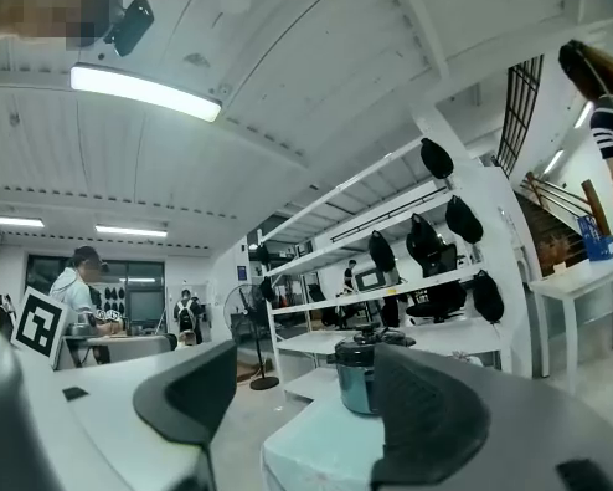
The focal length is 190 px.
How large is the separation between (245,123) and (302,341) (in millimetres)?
2389

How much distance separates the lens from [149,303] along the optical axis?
3574 mm

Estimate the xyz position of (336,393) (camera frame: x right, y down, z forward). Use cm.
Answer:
(12.4, 59.0, 62.3)

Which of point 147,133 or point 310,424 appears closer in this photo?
point 310,424

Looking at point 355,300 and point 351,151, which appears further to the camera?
point 351,151

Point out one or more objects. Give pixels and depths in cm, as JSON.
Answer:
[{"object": "cooker", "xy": [359, 382], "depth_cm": 45.1}]

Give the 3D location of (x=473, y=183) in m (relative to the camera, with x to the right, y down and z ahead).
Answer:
(1.260, -0.483, 1.121)

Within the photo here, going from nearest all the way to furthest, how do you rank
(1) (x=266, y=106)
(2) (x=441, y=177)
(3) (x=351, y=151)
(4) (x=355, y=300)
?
1. (2) (x=441, y=177)
2. (4) (x=355, y=300)
3. (1) (x=266, y=106)
4. (3) (x=351, y=151)

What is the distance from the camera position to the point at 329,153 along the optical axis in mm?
2280

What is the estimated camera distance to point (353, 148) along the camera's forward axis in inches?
80.97

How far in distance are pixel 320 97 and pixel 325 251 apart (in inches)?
61.44

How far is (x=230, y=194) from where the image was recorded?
2.888m

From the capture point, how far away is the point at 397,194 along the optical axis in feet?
5.566

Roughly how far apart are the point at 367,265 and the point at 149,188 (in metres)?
3.012

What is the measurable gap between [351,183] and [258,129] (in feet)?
4.225

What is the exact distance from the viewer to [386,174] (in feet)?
4.498

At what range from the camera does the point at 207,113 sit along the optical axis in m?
1.221

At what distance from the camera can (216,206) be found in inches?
122.78
